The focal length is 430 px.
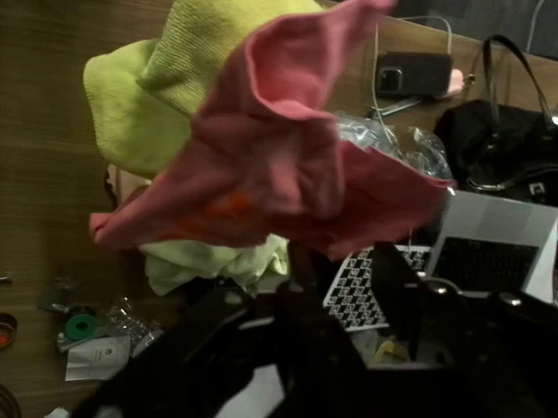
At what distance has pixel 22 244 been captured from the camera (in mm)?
645

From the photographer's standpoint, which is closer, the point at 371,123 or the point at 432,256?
the point at 371,123

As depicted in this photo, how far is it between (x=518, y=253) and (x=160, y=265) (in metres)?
0.743

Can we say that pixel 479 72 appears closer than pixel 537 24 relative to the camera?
Yes

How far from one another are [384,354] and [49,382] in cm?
66.1

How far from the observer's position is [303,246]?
6.36 inches

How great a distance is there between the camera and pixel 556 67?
931 mm

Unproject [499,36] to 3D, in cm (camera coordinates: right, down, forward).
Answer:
(42.4, -33.4, 83.9)

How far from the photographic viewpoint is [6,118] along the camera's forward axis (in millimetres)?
581

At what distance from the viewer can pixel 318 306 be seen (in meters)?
0.120

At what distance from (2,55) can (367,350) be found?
0.819 metres

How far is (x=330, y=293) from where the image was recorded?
0.741 metres

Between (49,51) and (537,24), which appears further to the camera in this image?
(537,24)

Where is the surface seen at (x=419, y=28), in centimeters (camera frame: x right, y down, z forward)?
(25.2, -32.4, 77.6)

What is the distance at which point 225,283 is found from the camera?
2.533 feet

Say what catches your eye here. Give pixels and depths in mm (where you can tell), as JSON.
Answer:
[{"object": "black bag", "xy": [525, 150], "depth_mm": 860}, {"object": "phone", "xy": [414, 74], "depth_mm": 759}, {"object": "pink cloth", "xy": [269, 157]}, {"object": "laptop", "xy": [490, 249], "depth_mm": 897}, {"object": "pale green cloth", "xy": [217, 261]}, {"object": "table", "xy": [9, 150], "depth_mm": 595}]

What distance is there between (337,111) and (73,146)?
440mm

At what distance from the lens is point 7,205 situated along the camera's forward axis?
619mm
